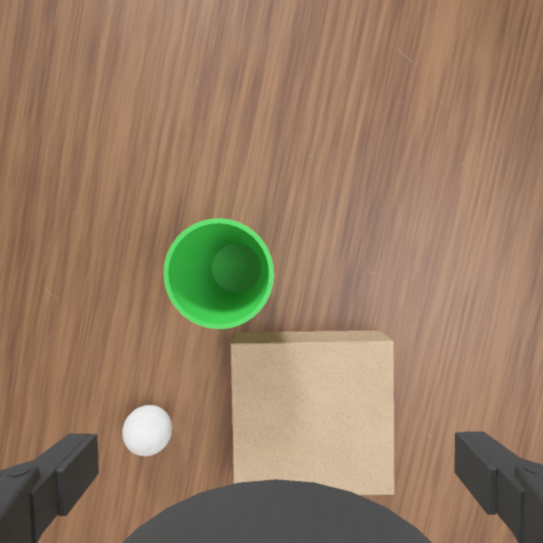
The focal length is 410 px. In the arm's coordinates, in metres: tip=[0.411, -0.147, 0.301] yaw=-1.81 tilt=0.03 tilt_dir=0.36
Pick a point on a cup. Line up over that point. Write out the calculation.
Cup: pixel (218, 273)
Going straight down, the gripper lands at: (279, 315)
Offset right in the image: about -0.055 m
Offset up in the image: about 0.040 m
Image right, in the arm's axes = (cos(yaw), sin(yaw)) = (cos(-1.81), sin(-1.81)) = (-0.237, -0.972)
Image up, in the arm's axes = (-sin(yaw), cos(yaw)) = (0.972, -0.237)
Move = offset right * image right + offset up * image up = -0.055 * (-0.237, -0.972) + 0.040 * (0.972, -0.237) = (0.052, 0.044) m
New position = tip + move = (0.411, -0.147) + (0.052, 0.044) = (0.463, -0.103) m
Length of the move = sqrt(0.052^2 + 0.044^2) = 0.068 m
Lined up before moving (within 0.02 m)? 0.068 >= 0.02, so no
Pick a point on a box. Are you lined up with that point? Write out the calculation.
Box: pixel (314, 408)
Going straight down, the gripper lands at: (279, 315)
Offset right in the image: about 0.028 m
Offset up in the image: about -0.070 m
Image right, in the arm's axes = (cos(yaw), sin(yaw)) = (cos(-1.81), sin(-1.81)) = (-0.237, -0.972)
Image up, in the arm's axes = (-sin(yaw), cos(yaw)) = (0.972, -0.237)
Move = offset right * image right + offset up * image up = 0.028 * (-0.237, -0.972) + (-0.070) * (0.972, -0.237) = (-0.075, -0.011) m
New position = tip + move = (0.411, -0.147) + (-0.075, -0.011) = (0.336, -0.158) m
Length of the move = sqrt((-0.075)^2 + (-0.011)^2) = 0.076 m
Lined up (within 0.02 m)? 0.076 >= 0.02, so no
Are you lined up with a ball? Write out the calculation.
Ball: pixel (146, 431)
Going straight down, the gripper lands at: (279, 315)
Offset right in the image: about -0.114 m
Offset up in the image: about -0.092 m
Image right, in the arm's axes = (cos(yaw), sin(yaw)) = (cos(-1.81), sin(-1.81)) = (-0.237, -0.972)
Image up, in the arm's axes = (-sin(yaw), cos(yaw)) = (0.972, -0.237)
Move = offset right * image right + offset up * image up = -0.114 * (-0.237, -0.972) + (-0.092) * (0.972, -0.237) = (-0.062, 0.133) m
New position = tip + move = (0.411, -0.147) + (-0.062, 0.133) = (0.349, -0.014) m
Length of the move = sqrt((-0.062)^2 + 0.133^2) = 0.147 m
Lined up (within 0.02 m)? 0.147 >= 0.02, so no
